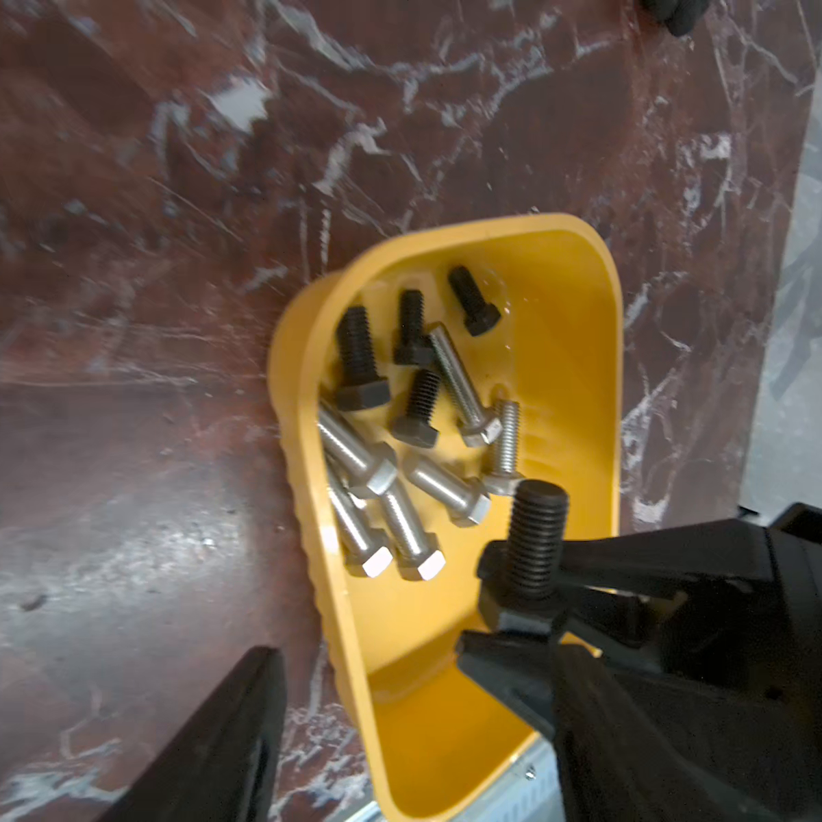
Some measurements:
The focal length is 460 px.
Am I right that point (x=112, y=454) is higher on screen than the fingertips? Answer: Yes.
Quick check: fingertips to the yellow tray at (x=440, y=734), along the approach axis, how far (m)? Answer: Moving straight along its axis, the tool tip reaches the level of the yellow tray at (x=440, y=734) after 0.083 metres.
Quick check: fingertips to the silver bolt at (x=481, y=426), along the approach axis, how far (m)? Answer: Moving straight along its axis, the tool tip reaches the level of the silver bolt at (x=481, y=426) after 0.153 metres.
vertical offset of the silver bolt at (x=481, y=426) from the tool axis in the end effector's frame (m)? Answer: The up/down move of the end effector in its own frame that lines it up with the silver bolt at (x=481, y=426) is 0.030 metres down.
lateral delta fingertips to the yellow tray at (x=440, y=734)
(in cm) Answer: The lateral move that lines the hand up with the yellow tray at (x=440, y=734) is 1.2 centimetres to the right.
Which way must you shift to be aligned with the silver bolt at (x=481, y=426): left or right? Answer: With respect to the fingers, the silver bolt at (x=481, y=426) is located on the right.
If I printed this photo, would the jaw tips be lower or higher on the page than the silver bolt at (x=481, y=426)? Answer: The jaw tips are lower in the photo.
